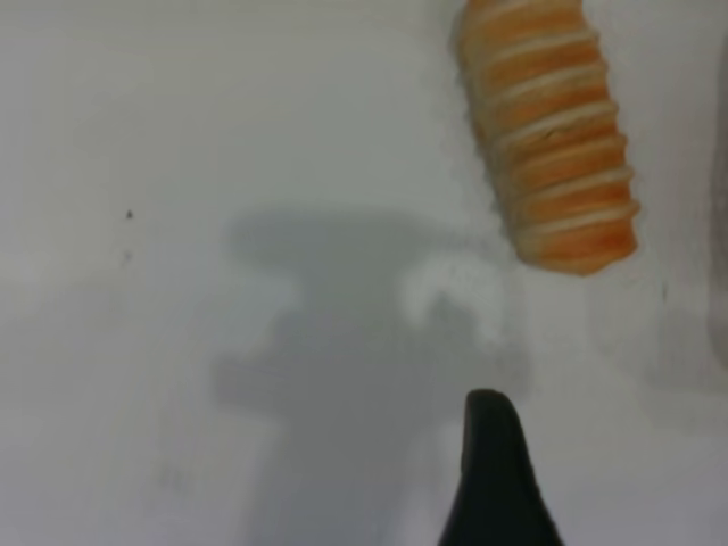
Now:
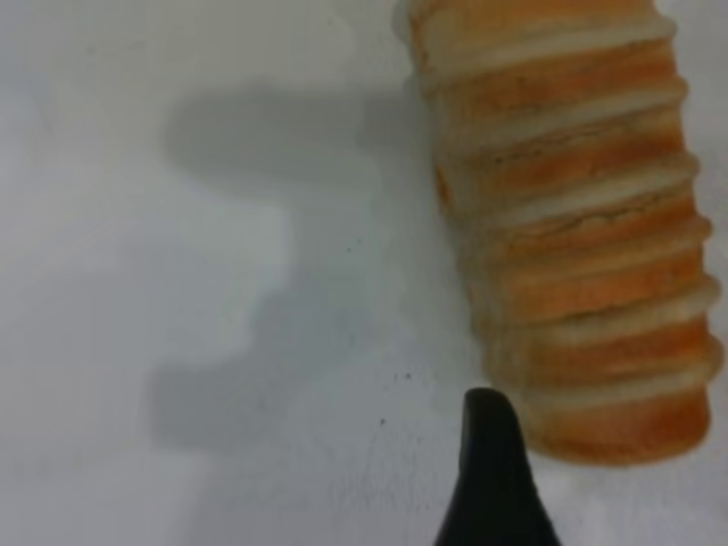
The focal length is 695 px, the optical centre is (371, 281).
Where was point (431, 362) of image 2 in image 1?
[479, 233]
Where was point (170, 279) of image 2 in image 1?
[333, 191]
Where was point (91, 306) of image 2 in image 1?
[293, 207]
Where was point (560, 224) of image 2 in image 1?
[540, 136]
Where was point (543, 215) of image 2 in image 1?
[531, 132]
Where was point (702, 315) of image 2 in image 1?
[624, 183]
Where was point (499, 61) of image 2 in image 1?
[503, 57]
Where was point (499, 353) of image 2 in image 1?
[515, 214]
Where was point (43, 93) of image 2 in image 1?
[267, 96]
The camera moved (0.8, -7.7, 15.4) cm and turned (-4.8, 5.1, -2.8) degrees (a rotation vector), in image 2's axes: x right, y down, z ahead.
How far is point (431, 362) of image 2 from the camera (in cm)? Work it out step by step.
In image 1: (479, 233)
Lens distortion: small
With the camera's turn undone = (479, 233) rotated by (4.8, -5.1, 2.8) degrees = (421, 179)
Parallax in y = 179 − 362 = -183 px
Pixels from centre = 179 − 281 = -102 px
Depth = (focal length × move down − pixels from centre × move ahead) / parallax = (695 × (-7.7) − (-102) × 15.4) / (-183) = (-5351.5 − (-1570.8)) / (-183) = -3780.7 / (-183) = 20.7 cm
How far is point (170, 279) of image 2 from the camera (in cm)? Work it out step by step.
In image 1: (333, 191)
Lens distortion: small
With the camera's turn undone = (333, 191) rotated by (4.8, -5.1, 2.8) degrees = (275, 127)
Parallax in y = 127 − 279 = -152 px
Pixels from centre = 127 − 281 = -154 px
Depth = (focal length × move down − pixels from centre × move ahead) / parallax = (695 × (-7.7) − (-154) × 15.4) / (-152) = (-5351.5 − (-2371.6)) / (-152) = -2979.9 / (-152) = 19.6 cm
